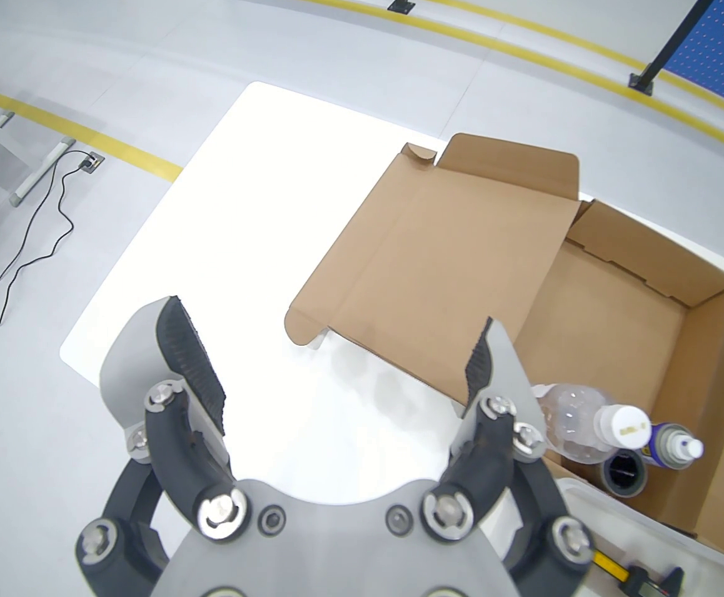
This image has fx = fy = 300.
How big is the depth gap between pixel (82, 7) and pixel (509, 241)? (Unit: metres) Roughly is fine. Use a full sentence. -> Relative to the camera, pixel (82, 7) is deeper than pixel (509, 241) by 1.7m.
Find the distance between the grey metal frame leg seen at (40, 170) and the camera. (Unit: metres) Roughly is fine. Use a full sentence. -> Seen from the camera, the grey metal frame leg seen at (40, 170) lies at a depth of 1.5m.
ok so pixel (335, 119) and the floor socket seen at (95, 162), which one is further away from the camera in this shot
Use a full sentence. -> Of the pair pixel (335, 119) and the floor socket seen at (95, 162), the one farther out is the floor socket seen at (95, 162).
